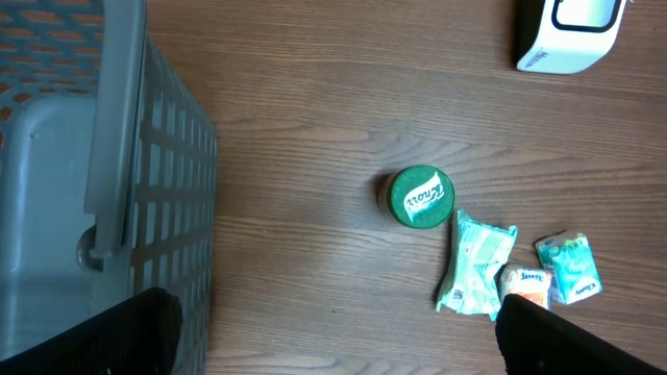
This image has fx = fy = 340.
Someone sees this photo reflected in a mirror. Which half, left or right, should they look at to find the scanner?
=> left
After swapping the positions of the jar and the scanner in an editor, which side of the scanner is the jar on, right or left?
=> right
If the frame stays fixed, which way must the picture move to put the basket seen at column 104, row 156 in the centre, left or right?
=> right
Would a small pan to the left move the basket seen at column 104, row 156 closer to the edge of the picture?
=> no
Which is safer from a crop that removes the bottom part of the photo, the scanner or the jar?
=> the scanner
